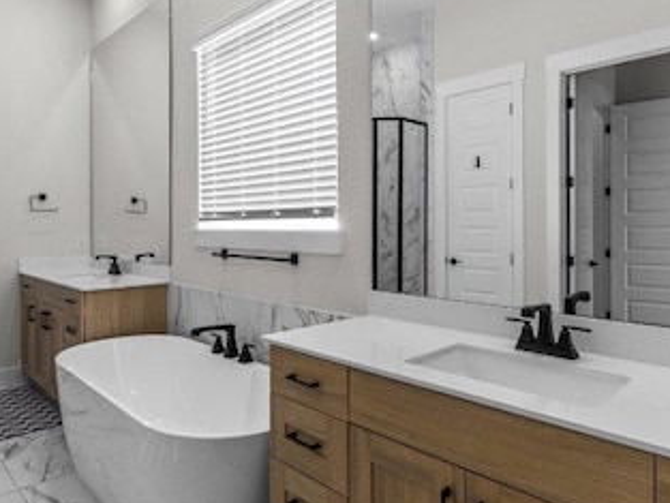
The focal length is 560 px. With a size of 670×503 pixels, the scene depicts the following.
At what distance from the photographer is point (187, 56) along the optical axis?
307 cm

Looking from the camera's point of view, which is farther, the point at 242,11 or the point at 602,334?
the point at 242,11

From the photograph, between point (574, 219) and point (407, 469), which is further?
point (574, 219)

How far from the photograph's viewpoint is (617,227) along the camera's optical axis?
1.50 m

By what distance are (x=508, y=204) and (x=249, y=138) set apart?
142cm

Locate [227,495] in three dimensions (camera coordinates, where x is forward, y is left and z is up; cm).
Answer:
(183, 35, -78)

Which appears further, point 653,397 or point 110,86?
point 110,86

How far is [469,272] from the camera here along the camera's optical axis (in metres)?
1.82

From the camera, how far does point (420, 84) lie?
75.4 inches

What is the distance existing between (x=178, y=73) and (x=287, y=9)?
1.00m

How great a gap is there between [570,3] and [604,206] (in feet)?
1.88

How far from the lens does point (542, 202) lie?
5.37 feet

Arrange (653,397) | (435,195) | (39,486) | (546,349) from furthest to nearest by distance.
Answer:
(39,486)
(435,195)
(546,349)
(653,397)

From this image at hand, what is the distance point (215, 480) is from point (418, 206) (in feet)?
3.67

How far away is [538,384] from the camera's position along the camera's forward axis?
5.05 ft

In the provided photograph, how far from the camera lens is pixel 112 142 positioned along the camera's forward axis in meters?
3.90

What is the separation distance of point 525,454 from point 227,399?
1.70m

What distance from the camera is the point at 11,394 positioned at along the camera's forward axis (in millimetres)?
3730

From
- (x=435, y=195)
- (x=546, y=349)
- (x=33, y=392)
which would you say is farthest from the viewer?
(x=33, y=392)

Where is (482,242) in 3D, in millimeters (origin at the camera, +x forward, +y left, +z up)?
(1786, -457, 34)

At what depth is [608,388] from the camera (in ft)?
4.59

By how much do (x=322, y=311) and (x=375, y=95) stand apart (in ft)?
2.90

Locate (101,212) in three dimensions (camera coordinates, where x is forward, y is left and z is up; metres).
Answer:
(4.08, 1.76, 0.30)
